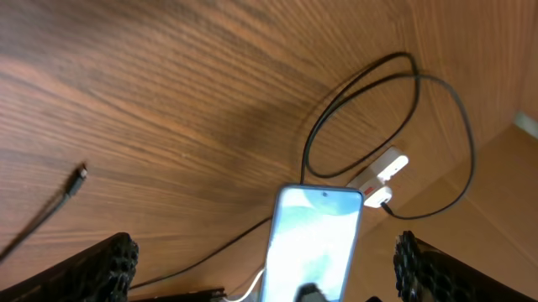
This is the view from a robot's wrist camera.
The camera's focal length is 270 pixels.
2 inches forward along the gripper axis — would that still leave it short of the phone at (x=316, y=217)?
Yes
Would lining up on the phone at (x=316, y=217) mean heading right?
Yes
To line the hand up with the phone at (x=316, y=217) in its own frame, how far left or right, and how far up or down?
1.4 inches right, 2.6 inches down
